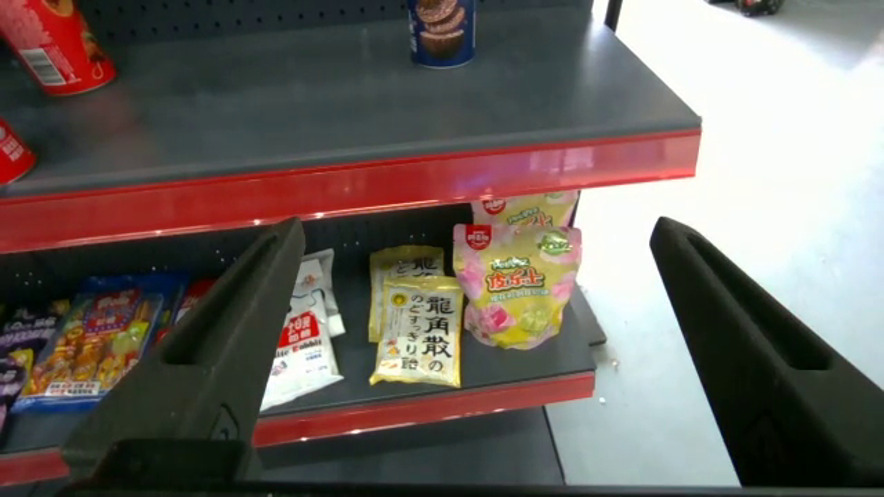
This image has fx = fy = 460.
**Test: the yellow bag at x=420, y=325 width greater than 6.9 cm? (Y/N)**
Y

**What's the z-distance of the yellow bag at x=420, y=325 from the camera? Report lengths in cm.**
71.1 cm

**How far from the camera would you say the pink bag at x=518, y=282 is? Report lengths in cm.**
63.4 cm

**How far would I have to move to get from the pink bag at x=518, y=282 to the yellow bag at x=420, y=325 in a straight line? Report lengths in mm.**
176 mm

